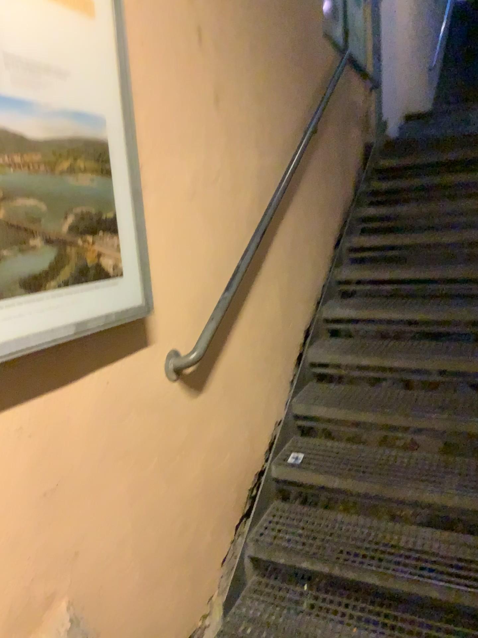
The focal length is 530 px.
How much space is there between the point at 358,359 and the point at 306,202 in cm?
85

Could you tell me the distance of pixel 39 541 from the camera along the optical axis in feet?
3.82

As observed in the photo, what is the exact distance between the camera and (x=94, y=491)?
1.33m

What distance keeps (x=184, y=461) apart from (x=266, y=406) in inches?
26.1

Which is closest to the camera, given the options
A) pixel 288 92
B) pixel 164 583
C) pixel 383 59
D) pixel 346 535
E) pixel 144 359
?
pixel 144 359

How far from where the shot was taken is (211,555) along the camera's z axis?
1.89 metres

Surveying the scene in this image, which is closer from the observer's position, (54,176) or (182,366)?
(54,176)

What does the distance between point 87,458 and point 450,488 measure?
54.2 inches

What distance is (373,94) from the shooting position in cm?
439

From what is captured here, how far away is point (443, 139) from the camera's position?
3902mm

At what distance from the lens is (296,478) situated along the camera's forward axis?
2.05 m

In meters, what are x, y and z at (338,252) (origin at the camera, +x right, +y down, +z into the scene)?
(0.61, -0.36, 3.19)

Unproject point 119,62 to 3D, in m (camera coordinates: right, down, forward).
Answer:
(-0.29, -0.61, 1.29)

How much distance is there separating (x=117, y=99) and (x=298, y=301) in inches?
60.6

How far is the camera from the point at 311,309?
2.79 meters

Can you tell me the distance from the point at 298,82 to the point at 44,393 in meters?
2.16

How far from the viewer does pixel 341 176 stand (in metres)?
3.40

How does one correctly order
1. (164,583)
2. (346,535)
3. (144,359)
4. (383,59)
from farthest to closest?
(383,59), (346,535), (164,583), (144,359)

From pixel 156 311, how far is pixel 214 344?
13.9 inches

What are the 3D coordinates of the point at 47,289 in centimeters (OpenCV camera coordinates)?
(-41, -5, 113)

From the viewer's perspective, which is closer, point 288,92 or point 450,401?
point 450,401

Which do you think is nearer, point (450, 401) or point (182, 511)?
point (182, 511)

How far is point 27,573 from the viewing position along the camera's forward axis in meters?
1.13
